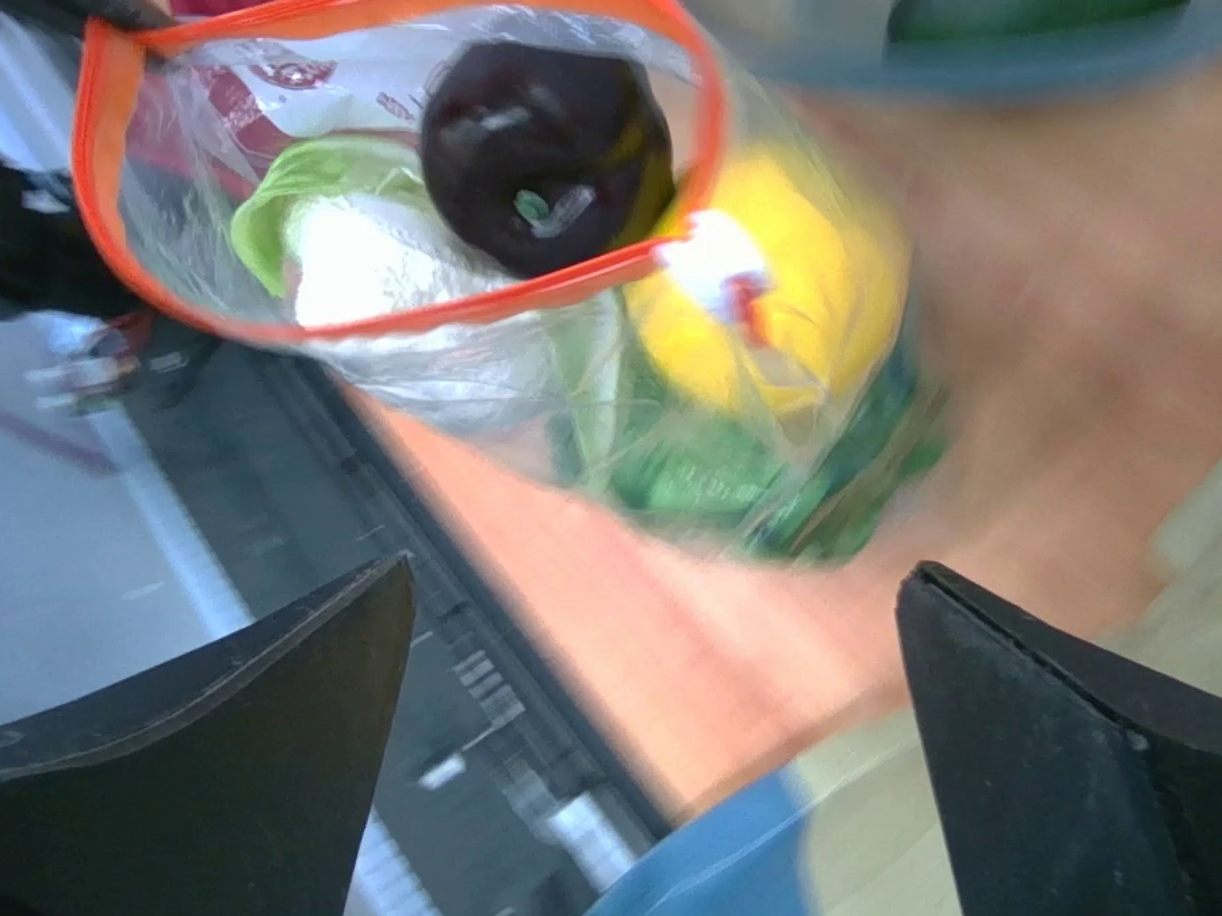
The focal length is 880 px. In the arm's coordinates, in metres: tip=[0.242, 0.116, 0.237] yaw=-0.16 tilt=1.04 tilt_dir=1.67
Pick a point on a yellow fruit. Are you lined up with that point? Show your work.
Yellow fruit: pixel (755, 194)
Spot straight below the gripper: (883, 576)
Error right in the image ≈ 0.006 m (measured in the arm's xy plane; from this camera angle, the point appears left of the landing spot)
Error up in the image ≈ 0.088 m
Image right, in the arm's axes = (cos(yaw), sin(yaw)) = (cos(-0.16), sin(-0.16)) = (0.987, -0.159)
Image up, in the arm's axes = (-sin(yaw), cos(yaw)) = (0.159, 0.987)
Move = error right × image right + error up × image up = 0.006 × (0.987, -0.159) + 0.088 × (0.159, 0.987) = (0.020, 0.086) m
Target = tip + move = (0.242, 0.116) + (0.020, 0.086) = (0.262, 0.202) m
Distance to move = √(0.020² + 0.086²) = 0.088 m
Lined up (within 0.02 m)? 0.088 ≥ 0.02, so no
